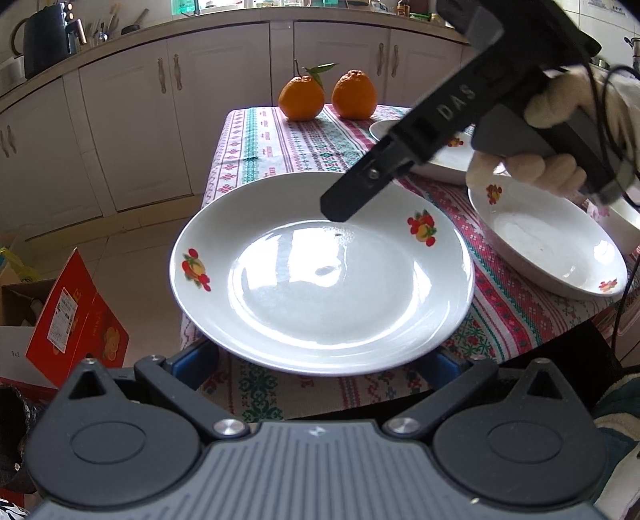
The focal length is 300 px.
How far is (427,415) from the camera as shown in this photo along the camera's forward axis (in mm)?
64

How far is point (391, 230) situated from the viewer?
220mm

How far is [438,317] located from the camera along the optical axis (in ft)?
0.473

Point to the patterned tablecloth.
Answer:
[288, 148]

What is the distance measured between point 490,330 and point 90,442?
0.655 ft

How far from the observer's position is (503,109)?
129mm

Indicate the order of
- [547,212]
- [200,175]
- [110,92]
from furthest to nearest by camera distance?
[200,175]
[110,92]
[547,212]

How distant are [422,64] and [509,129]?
121.9 cm

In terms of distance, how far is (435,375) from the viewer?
0.357ft

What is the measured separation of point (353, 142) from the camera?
0.391 m

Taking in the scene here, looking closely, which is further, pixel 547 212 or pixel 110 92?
pixel 110 92

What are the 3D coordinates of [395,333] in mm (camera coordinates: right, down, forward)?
(42, 35, 155)

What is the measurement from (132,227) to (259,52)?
0.928m

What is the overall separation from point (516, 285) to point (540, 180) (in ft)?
0.291

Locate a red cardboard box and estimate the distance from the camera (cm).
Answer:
(76, 324), 51.6 cm

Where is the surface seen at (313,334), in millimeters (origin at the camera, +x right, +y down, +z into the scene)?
(-2, 35, 159)

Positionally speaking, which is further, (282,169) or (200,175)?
(200,175)

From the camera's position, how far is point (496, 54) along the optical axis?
8.5cm

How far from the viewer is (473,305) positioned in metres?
0.180
